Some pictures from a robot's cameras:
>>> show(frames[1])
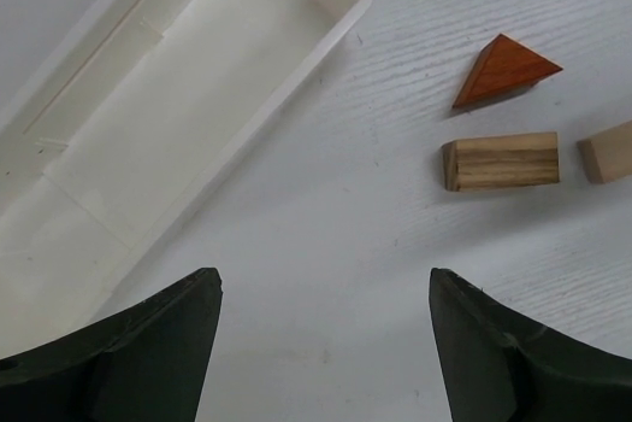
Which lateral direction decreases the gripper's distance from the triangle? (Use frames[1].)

right

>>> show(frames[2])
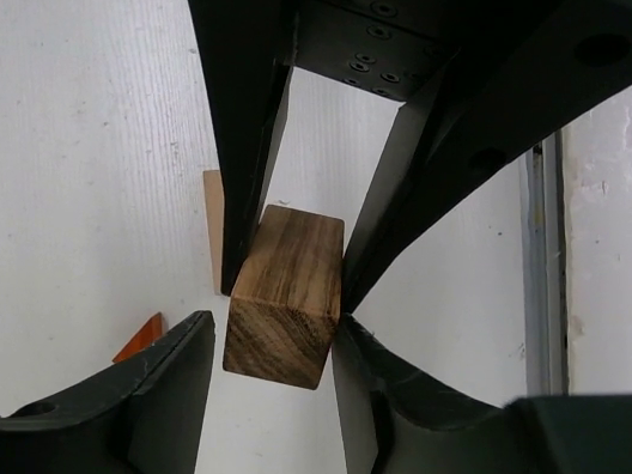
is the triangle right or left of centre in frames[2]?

left

